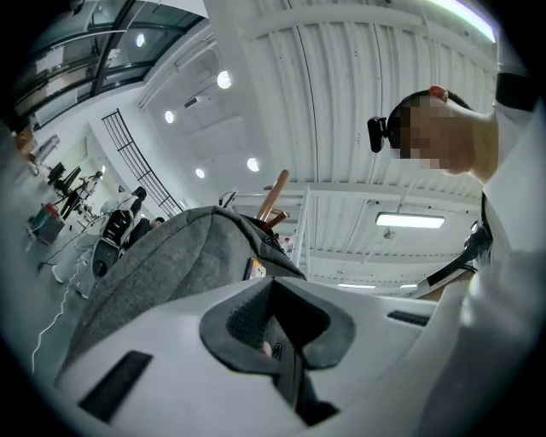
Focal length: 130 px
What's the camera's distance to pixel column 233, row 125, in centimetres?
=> 144.6 centimetres.
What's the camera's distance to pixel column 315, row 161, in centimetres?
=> 139.3 centimetres.
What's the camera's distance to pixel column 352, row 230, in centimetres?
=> 194.5 centimetres.
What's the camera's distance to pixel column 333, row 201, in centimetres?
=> 169.4 centimetres.
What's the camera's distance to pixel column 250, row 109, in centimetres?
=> 100.1 centimetres.
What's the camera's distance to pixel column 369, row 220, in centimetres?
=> 168.0 centimetres.
